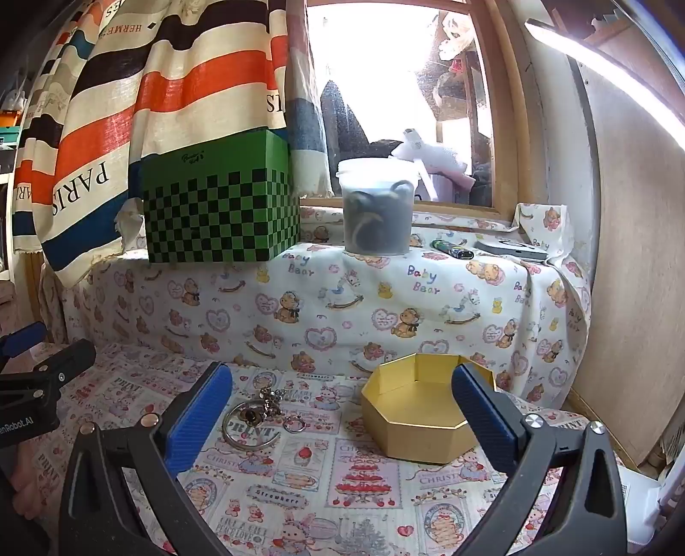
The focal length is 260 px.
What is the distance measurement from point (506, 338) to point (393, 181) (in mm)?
226

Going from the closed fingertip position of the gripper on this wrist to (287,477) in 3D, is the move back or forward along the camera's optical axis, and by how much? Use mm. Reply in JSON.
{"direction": "forward", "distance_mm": 30}

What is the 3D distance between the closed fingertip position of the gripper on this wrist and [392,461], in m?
0.122

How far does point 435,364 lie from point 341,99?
2.405 ft

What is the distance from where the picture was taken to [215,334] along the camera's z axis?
30.8 centimetres

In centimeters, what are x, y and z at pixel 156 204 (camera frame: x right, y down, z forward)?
(-21.7, -9.8, 24.0)

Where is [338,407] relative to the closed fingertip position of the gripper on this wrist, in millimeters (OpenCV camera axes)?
(-6, 86, 122)

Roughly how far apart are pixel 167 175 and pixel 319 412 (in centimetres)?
30.6

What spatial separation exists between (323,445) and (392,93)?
2.535 ft

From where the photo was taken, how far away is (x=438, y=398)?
0.246 m

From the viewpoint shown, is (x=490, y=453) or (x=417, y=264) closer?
(x=490, y=453)

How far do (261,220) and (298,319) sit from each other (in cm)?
11.6

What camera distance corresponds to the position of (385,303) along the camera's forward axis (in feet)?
0.906

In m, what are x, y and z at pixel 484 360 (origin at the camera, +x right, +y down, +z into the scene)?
(0.175, 0.090, 0.282)

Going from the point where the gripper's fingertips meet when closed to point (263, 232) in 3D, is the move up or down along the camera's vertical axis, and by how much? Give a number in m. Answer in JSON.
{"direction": "up", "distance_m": 0.091}

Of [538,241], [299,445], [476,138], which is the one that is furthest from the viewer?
[476,138]

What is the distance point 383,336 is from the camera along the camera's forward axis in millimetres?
288

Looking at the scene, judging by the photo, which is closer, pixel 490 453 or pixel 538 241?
pixel 490 453

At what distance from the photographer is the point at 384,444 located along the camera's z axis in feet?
0.598

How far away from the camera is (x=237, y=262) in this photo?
27.6 centimetres

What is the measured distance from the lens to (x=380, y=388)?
0.864ft

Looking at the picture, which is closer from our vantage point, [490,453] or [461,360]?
[490,453]

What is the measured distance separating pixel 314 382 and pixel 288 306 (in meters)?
0.092

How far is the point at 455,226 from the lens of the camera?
1.154 ft

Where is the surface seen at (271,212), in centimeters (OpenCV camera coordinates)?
(-7.1, -7.5, 24.8)

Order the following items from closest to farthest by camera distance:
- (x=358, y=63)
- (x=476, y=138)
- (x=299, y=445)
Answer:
(x=299, y=445) < (x=476, y=138) < (x=358, y=63)

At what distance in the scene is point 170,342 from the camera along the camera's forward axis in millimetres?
320
